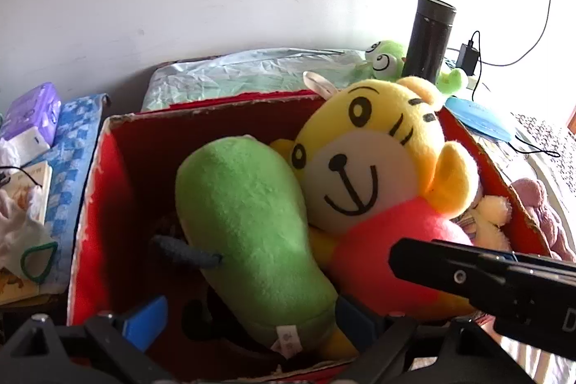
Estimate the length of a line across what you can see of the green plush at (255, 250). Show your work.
True size ≈ 12.3 cm
Edge pixels: (216, 139), (292, 355)
Apparent size = √((292 − 216)² + (355 − 139)²) = 229 px
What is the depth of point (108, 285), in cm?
16.6
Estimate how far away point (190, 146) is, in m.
0.230
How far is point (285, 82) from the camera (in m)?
0.468
